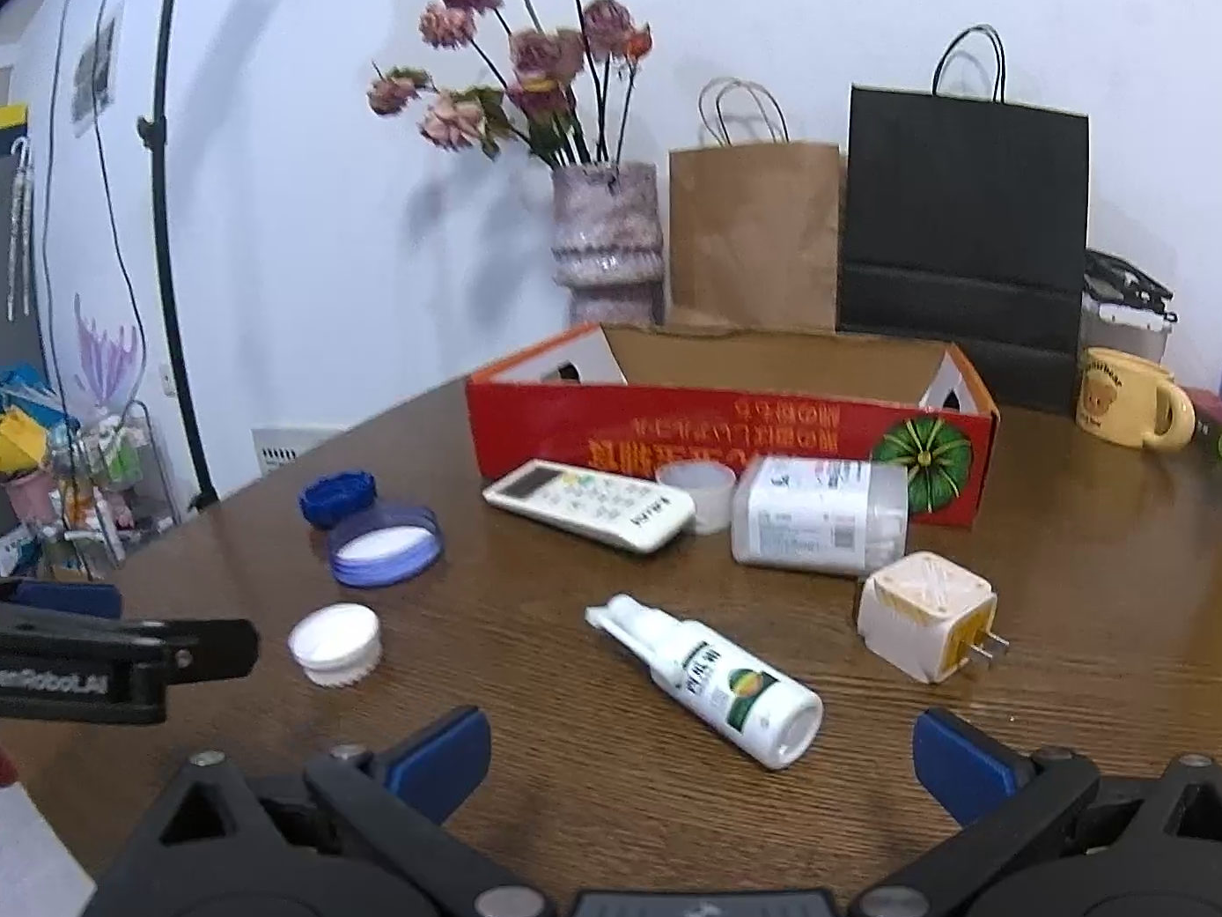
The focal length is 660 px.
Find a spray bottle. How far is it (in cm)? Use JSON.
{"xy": [749, 702], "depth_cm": 20.3}
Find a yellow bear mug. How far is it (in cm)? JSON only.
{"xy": [1131, 400], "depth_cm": 50.2}
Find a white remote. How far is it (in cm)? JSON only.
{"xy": [622, 512], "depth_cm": 33.2}
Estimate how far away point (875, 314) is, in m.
0.626
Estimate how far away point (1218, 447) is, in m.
0.518
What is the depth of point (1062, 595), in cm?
30.3
